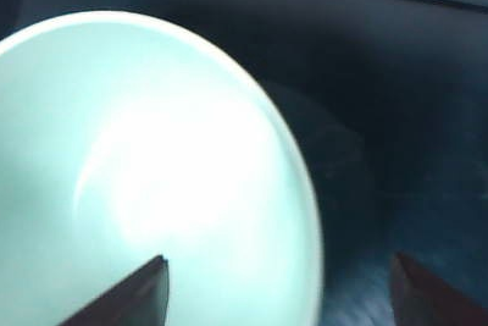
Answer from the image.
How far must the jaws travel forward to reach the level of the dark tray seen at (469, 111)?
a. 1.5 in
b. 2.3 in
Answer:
b
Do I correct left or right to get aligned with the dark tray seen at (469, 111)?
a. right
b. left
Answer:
a
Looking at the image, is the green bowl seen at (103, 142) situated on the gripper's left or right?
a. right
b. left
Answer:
b
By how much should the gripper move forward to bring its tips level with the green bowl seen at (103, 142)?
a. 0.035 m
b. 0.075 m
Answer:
b
